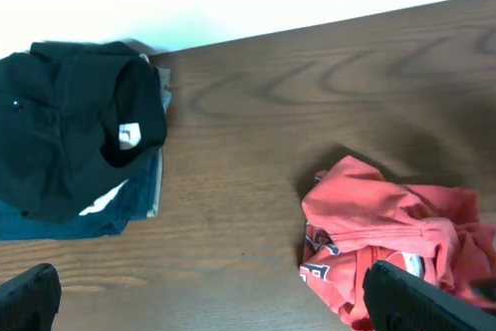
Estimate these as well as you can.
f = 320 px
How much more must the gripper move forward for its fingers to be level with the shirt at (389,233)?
196 millimeters
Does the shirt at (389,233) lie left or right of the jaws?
Right
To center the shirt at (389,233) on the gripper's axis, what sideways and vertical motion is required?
183 millimeters to the right; 138 millimeters down
